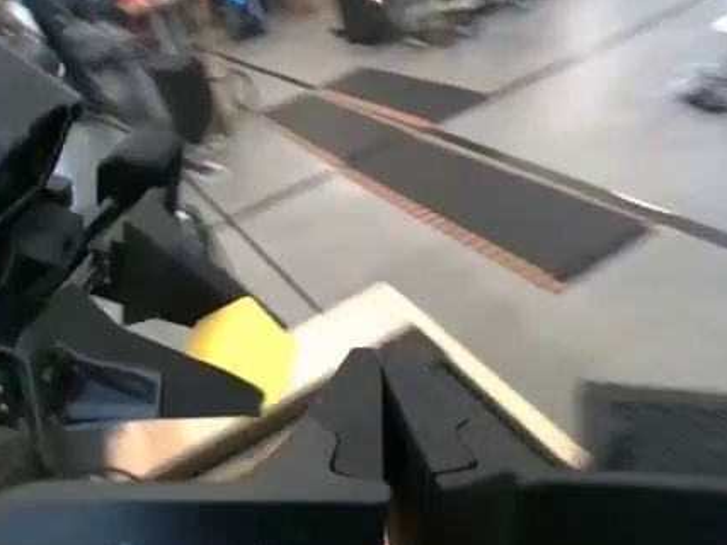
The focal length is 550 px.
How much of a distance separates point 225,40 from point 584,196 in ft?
13.364

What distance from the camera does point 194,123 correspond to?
349.2 cm

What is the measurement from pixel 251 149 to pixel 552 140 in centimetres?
177.6

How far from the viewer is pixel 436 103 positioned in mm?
3381

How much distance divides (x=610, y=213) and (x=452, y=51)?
2456mm

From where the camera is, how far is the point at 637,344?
159.0 centimetres

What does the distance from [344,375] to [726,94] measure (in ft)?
10.173

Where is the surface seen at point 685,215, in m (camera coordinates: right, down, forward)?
(1.104, -0.196, 2.002)

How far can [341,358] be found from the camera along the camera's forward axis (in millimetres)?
546

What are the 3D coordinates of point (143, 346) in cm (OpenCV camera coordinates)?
(-7.5, 2.5, 18.1)

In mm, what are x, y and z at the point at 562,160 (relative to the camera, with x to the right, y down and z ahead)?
(862, -485, 2496)

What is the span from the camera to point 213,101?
341.6 centimetres

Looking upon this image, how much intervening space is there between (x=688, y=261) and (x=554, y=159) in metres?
0.871

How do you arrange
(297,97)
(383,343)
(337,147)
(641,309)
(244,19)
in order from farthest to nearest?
(244,19) → (297,97) → (337,147) → (641,309) → (383,343)

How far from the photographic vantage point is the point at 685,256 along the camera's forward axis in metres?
1.841

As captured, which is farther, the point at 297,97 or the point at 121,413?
the point at 297,97

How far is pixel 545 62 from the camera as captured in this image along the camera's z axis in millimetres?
3501

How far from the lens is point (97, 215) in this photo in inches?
8.21

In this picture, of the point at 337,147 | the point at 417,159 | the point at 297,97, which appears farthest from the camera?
the point at 297,97

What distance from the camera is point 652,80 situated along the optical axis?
2.934 metres

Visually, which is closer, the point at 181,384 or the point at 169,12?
the point at 181,384

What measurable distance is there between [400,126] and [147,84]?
5.309 ft
